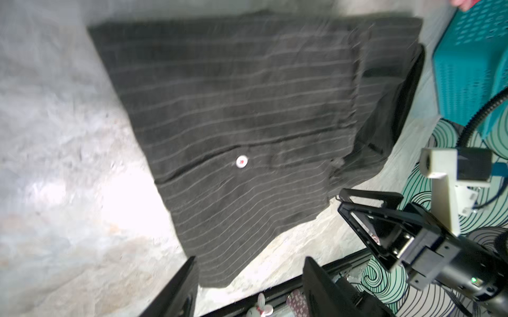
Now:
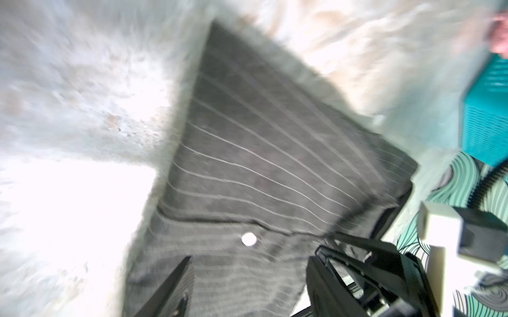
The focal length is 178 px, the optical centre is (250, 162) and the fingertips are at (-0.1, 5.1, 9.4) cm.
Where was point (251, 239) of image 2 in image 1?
[243, 161]
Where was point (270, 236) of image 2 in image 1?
[256, 150]
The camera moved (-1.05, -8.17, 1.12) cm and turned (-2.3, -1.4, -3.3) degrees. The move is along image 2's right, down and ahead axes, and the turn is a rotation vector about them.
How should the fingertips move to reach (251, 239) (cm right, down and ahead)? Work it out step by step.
In image 1: (243, 161)
Lens distortion: small
Without the rotation = (243, 161) rotated by (2.3, 1.4, 3.3) degrees = (248, 154)
Shift in y = 154 - 239 = -85 px
Pixels from centre = 154 - 162 = -8 px
Depth = (focal length × move down - pixels from centre × move ahead) / shift = (178 × (-8.17) - (-8) × 1.12) / (-85) = (-1454.26 - (-8.96)) / (-85) = -1445.3 / (-85) = 17.0 cm
Right of the camera ≈ 0.1 cm
Down from the camera ≈ 6.8 cm
From the fingertips = (right, down, depth) - fingertips = (0.1, 6.8, 17.0) - (-0.1, 5.1, 9.4) = (0.2, 1.7, 7.6) cm
Would the fingertips close on that exact spot? no
